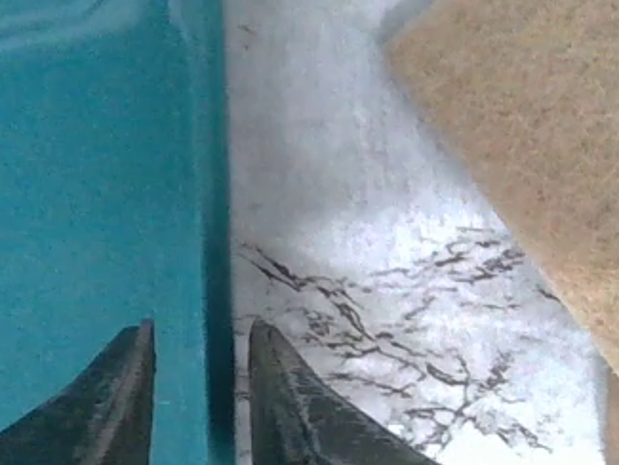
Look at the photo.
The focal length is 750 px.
- How far into the scene is point 564,128, counting from the camera?
1. 38 centimetres
2. 154 centimetres
3. 76 centimetres
4. 19 centimetres
- 4.
- How far into the scene is point 168,189, counting from the camera?
1. 21 centimetres
2. 11 centimetres
- 1.
- How far into the scene is point 296,364, counting from the camera?
1. 12 centimetres
2. 6 centimetres
3. 3 centimetres
4. 24 centimetres
- 1.
